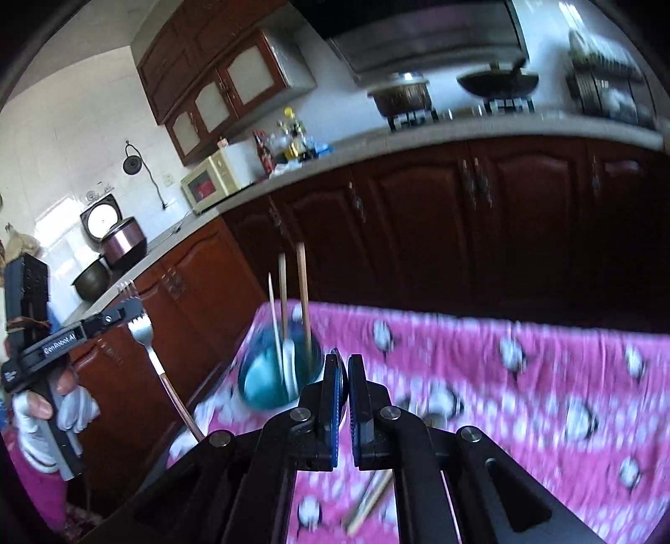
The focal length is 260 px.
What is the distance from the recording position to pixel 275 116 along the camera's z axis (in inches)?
49.70

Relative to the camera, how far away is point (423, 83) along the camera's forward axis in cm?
65.1

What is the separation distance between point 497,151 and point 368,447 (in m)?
0.79

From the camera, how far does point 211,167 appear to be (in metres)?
1.23

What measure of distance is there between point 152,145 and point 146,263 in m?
1.05

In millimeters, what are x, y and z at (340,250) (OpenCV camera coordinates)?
(12, -194, 1046)

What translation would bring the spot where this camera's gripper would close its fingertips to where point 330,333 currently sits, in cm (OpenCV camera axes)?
(-1.3, 2.4, 30.7)

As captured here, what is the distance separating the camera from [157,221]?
52.18 inches

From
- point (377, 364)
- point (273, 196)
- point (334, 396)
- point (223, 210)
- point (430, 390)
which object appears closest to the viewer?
point (334, 396)

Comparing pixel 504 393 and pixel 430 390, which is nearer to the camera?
pixel 504 393

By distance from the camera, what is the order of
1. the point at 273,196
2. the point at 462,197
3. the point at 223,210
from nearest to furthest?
the point at 462,197 → the point at 273,196 → the point at 223,210

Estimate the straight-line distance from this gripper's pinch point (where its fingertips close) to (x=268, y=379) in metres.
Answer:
0.24

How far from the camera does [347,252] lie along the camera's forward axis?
1039 millimetres

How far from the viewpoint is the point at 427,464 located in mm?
54

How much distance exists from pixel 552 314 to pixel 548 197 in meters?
0.48

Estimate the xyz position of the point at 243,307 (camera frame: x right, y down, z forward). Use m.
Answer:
(-0.521, 0.057, 1.359)

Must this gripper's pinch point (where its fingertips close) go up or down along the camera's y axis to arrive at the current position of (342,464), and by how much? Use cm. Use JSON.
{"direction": "down", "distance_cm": 17.2}

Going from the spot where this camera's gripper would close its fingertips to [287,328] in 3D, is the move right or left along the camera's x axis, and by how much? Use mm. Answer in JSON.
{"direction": "left", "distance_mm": 65}

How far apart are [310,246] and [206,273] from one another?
544 mm

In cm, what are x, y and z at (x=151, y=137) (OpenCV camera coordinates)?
(-129.2, -111.0, 118.2)

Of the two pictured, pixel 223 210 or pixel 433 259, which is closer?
pixel 433 259

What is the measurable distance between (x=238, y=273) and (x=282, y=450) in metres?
1.38

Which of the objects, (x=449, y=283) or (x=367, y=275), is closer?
(x=449, y=283)

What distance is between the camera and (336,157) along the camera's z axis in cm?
76.5

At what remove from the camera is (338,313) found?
445mm

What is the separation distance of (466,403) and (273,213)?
3.391ft

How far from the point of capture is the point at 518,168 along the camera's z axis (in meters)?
0.54
